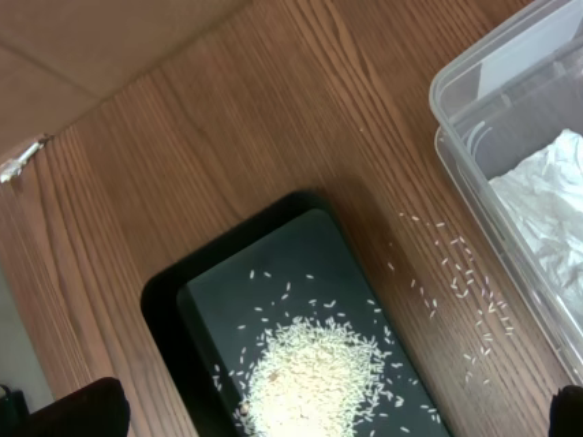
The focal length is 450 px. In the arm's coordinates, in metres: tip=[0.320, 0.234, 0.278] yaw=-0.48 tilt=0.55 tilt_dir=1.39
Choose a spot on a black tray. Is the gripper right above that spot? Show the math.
Black tray: pixel (201, 295)
Where the gripper would land: (398, 311)
Offset right in the picture: about -0.181 m
Offset up in the picture: about 0.010 m
Picture right, in the arm's axes = (cos(yaw), sin(yaw)) = (cos(-0.48), sin(-0.48)) = (0.887, -0.462)
Picture up, in the arm's axes = (-sin(yaw), cos(yaw)) = (0.462, 0.887)
Move = offset right * picture right + offset up * picture up = -0.181 * (0.887, -0.462) + 0.010 * (0.462, 0.887) = (-0.156, 0.092) m
Goal = tip + move = (0.320, 0.234) + (-0.156, 0.092) = (0.164, 0.326) m
Length of the move = sqrt((-0.156)^2 + 0.092^2) = 0.181 m
Lined up (within 0.02 m)? 0.181 >= 0.02, so no
